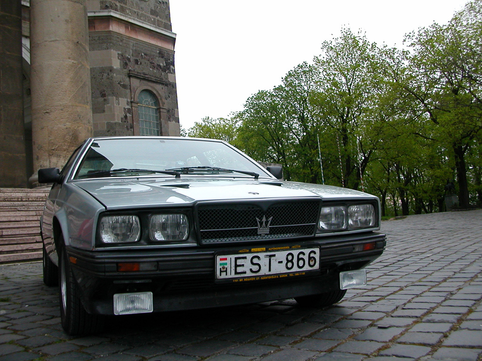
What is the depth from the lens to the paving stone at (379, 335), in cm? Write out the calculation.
Edges: (354, 337), (404, 329)
Physical size across the view ≈ 31.5 cm
Size in the image = sqrt((404 - 354)^2 + (337 - 329)^2) = 51 px
Focal length ≈ 470 px
Distance = focal length * physical size / size in the image = 470 * 31.5 / 51 = 290.3 cm
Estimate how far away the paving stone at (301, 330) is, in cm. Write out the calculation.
Edges: (279, 332), (323, 326)
Physical size across the view ≈ 30.1 cm
Size in the image = sqrt((323 - 279)^2 + (332 - 326)^2) = 44 px
Distance = focal length * physical size / size in the image = 470 * 30.1 / 44 = 321.5 cm
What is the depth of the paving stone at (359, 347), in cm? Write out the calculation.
Edges: (334, 350), (384, 344)
Physical size across the view ≈ 28.5 cm
Size in the image = sqrt((384 - 334)^2 + (350 - 344)^2) = 50 px
Distance = focal length * physical size / size in the image = 470 * 28.5 / 50 = 267.9 cm
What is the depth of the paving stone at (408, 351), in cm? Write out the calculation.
Edges: (382, 350), (425, 354)
Physical size across the view ≈ 23.7 cm
Size in the image = sqrt((425 - 382)^2 + (354 - 350)^2) = 43 px
Distance = focal length * physical size / size in the image = 470 * 23.7 / 43 = 259.0 cm
